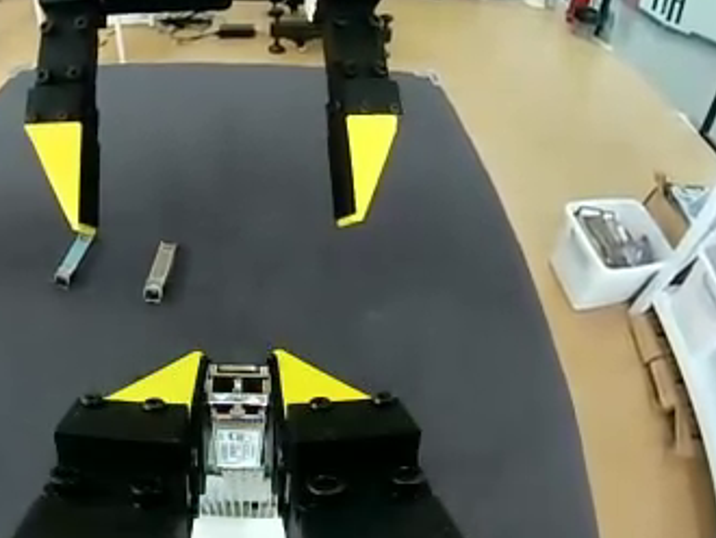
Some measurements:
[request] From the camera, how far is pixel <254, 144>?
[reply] 48.3 centimeters
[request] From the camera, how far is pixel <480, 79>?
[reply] 226.2 centimeters
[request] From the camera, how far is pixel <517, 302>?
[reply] 39.9 centimeters
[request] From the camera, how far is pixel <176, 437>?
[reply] 7.4 centimeters
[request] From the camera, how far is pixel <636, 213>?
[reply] 140.9 centimeters
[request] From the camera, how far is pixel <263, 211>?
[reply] 42.2 centimeters
